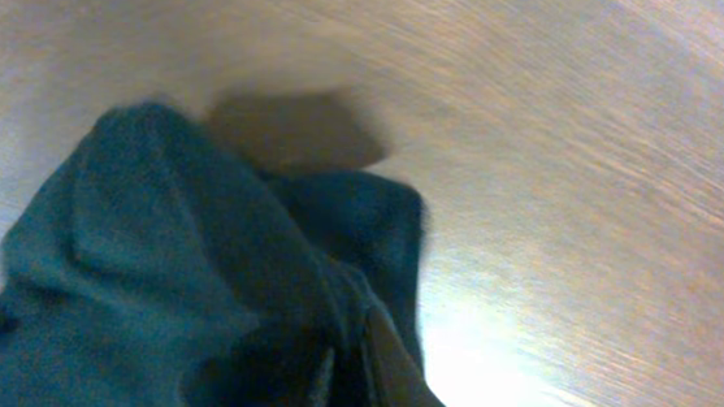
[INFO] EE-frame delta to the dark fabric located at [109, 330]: left 10.5 cm, then down 6.9 cm, then forward 6.6 cm
